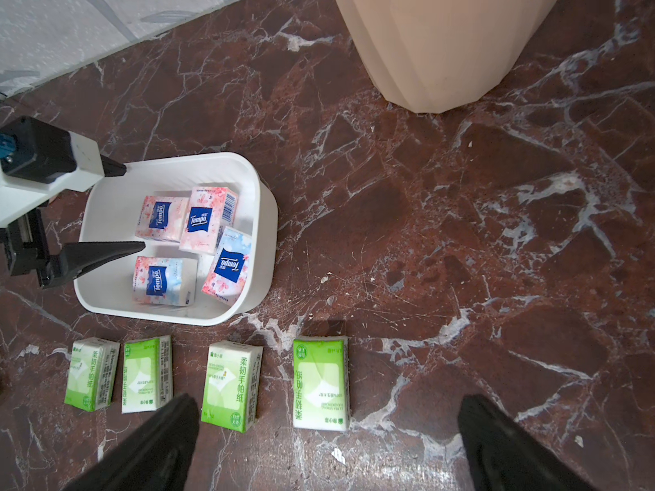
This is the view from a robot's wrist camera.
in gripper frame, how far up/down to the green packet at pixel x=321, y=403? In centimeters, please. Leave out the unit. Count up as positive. -14.4
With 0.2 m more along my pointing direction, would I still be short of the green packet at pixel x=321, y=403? No.
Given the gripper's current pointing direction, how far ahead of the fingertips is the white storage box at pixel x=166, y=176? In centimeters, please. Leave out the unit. 28.2
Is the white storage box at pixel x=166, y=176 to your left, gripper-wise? Yes.
